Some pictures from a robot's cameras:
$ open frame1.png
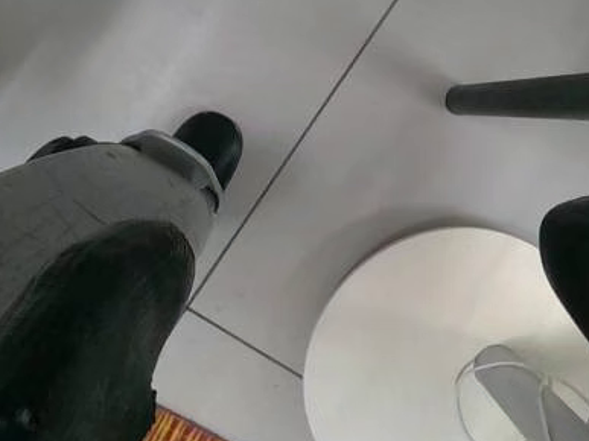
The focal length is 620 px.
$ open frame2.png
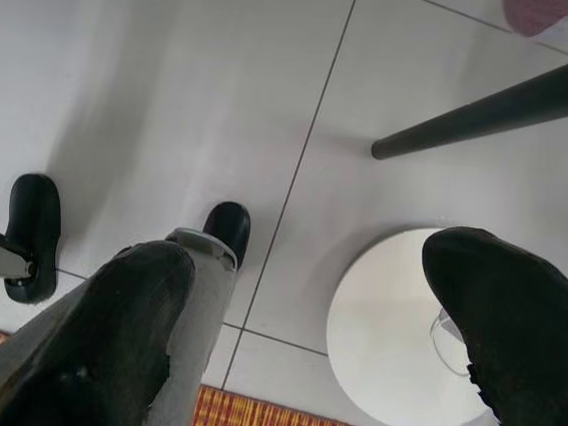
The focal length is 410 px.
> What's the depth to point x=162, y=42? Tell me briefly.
Roughly 598 mm from the viewpoint.
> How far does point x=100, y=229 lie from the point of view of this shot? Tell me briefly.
It's about 605 mm away.
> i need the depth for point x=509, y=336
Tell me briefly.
Roughly 73 mm from the viewpoint.
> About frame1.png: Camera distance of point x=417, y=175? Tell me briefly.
It's roughly 638 mm from the lens.
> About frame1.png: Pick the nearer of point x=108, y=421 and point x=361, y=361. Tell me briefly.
The nearer one is point x=108, y=421.
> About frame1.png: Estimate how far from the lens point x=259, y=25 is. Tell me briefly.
591 mm from the camera.
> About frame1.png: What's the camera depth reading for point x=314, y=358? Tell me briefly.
About 643 mm from the camera.
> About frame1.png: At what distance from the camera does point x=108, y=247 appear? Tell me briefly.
85 mm or so.
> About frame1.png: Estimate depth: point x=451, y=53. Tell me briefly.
617 mm.
